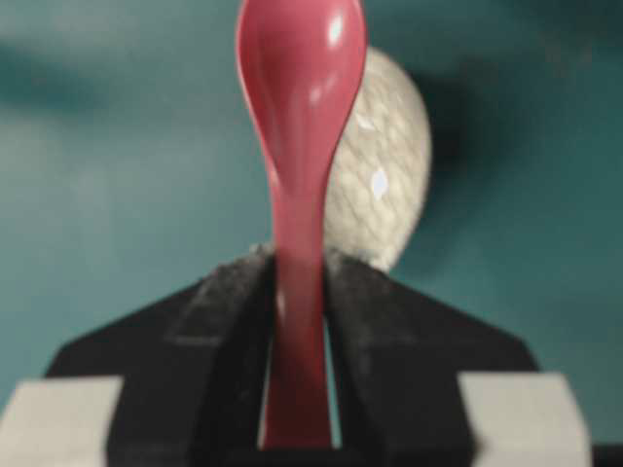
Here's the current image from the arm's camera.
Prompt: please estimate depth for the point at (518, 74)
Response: About 26 cm

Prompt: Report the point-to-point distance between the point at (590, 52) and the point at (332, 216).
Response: About 12 cm

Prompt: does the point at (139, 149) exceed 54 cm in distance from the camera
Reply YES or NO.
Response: NO

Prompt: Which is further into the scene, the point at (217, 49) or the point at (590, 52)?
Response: The point at (217, 49)

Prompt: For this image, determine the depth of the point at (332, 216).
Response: About 26 cm

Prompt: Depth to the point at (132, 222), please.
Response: About 31 cm

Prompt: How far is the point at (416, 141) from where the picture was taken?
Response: About 24 cm

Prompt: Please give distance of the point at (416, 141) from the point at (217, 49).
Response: About 11 cm

